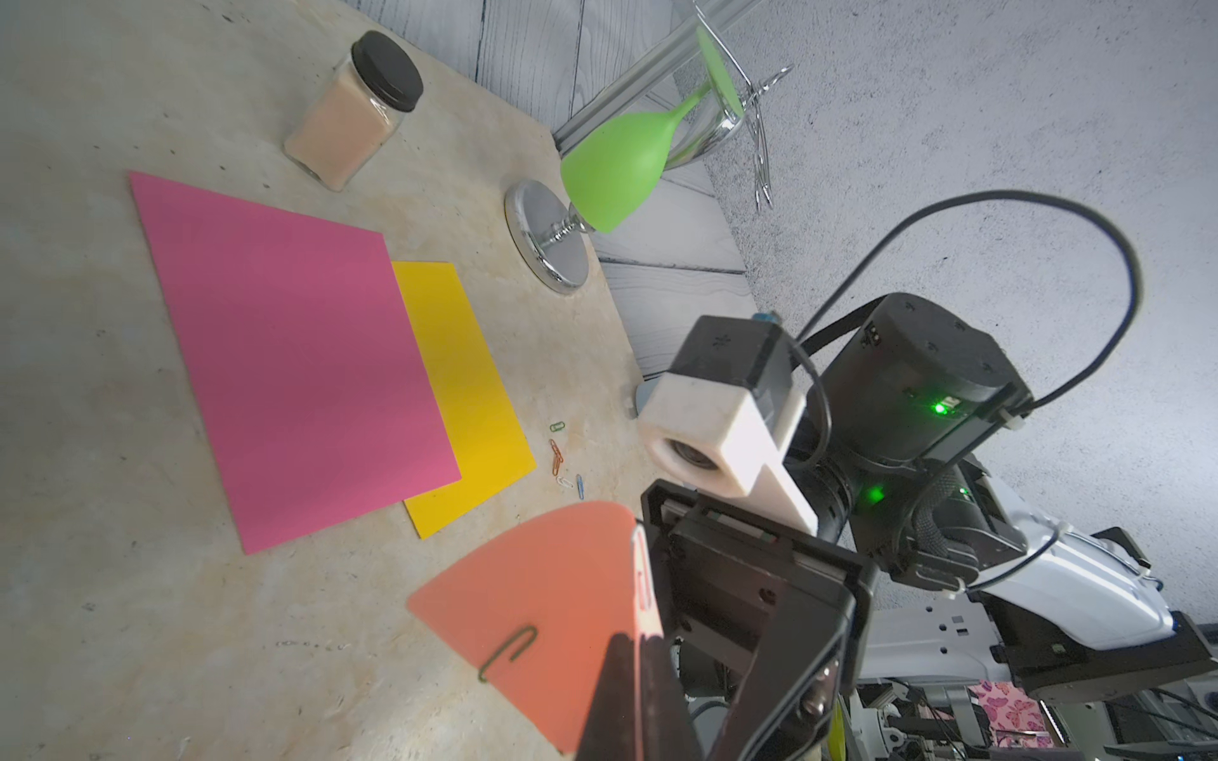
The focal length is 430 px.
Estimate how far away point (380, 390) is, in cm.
31.7
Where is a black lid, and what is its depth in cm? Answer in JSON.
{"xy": [389, 71], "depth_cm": 28.1}
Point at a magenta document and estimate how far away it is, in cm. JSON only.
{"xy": [295, 370], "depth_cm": 27.2}
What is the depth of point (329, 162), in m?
0.315
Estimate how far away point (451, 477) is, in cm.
34.7
